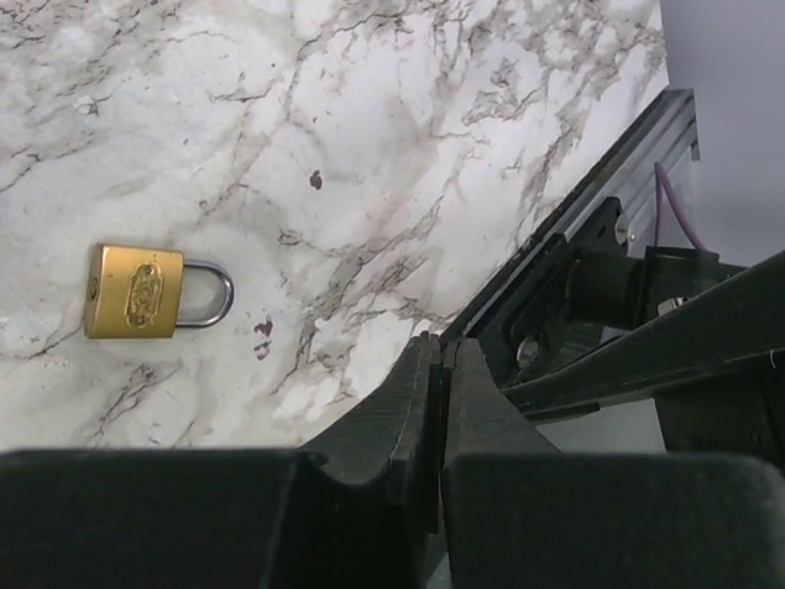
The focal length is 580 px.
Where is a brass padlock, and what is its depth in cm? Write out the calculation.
Location: (135, 282)
Edge pixels: (88, 291), (233, 291)
Apparent size = 233 - 88 = 145 px
True size: about 5.9 cm
Distance from the camera = focal length * true size / apparent size = 580 * 5.9 / 145 = 23.6 cm
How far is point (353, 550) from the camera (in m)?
0.051
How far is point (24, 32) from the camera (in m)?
0.194
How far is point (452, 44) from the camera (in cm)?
35.7
